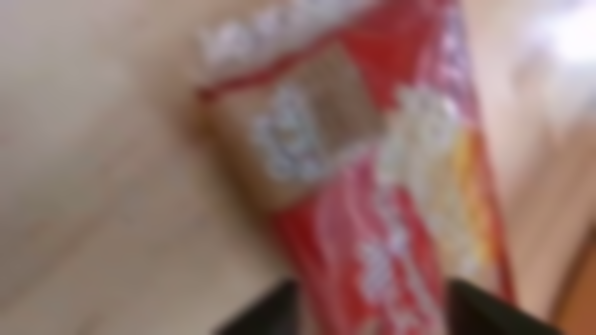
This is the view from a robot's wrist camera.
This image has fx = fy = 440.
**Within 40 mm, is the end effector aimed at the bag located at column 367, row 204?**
yep

